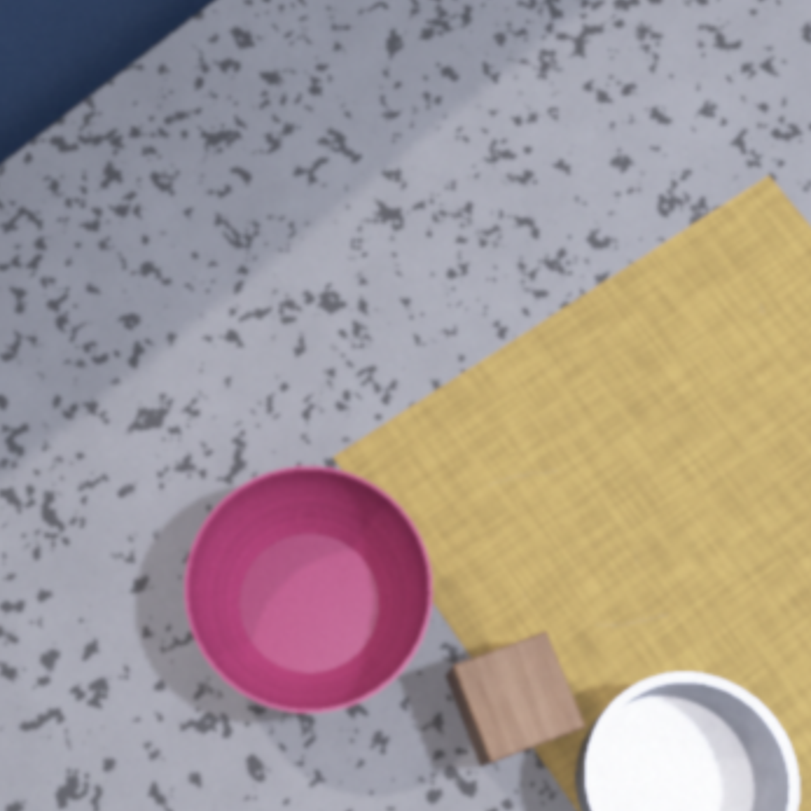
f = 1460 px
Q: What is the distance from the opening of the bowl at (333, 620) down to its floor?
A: approx. 51 mm
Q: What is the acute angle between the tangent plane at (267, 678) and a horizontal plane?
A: approx. 59°
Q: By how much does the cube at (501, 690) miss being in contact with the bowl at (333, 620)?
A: approx. 19 mm
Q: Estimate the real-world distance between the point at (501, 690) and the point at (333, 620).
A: approx. 101 mm
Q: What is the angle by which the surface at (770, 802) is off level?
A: approx. 86°
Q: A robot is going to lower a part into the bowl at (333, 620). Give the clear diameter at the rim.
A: approx. 118 mm
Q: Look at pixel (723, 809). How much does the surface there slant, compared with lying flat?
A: approx. 0°
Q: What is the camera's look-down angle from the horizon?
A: approx. 73°
